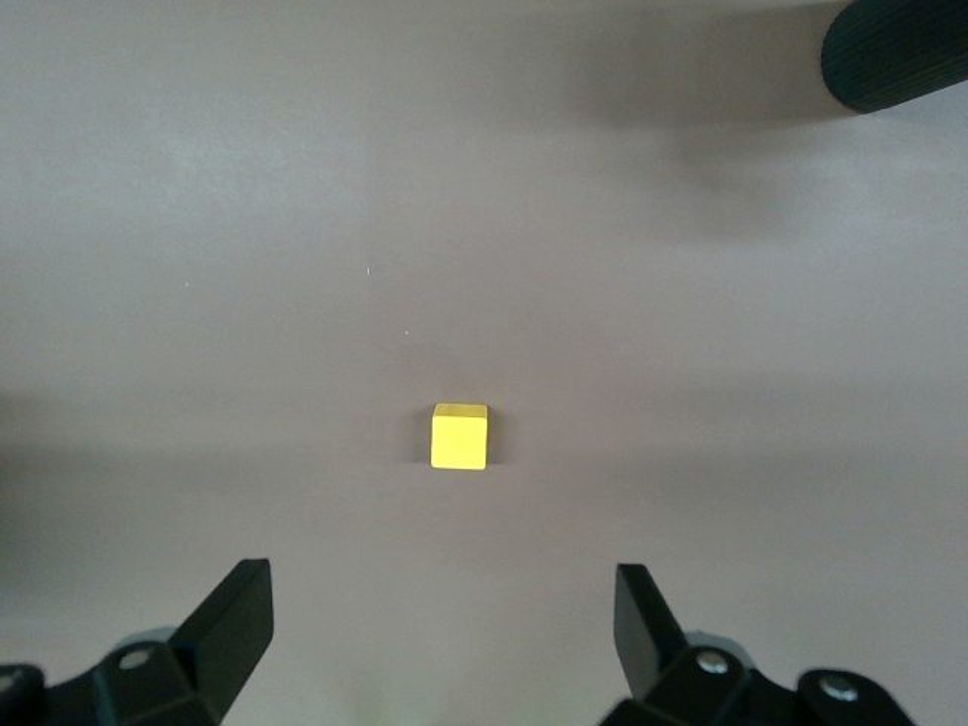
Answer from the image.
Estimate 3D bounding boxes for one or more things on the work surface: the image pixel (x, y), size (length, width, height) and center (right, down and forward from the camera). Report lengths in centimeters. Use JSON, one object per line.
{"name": "yellow cube", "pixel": [459, 431], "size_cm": [4.8, 4.8, 5.6], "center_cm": [-2.2, 6.5, 55.3]}

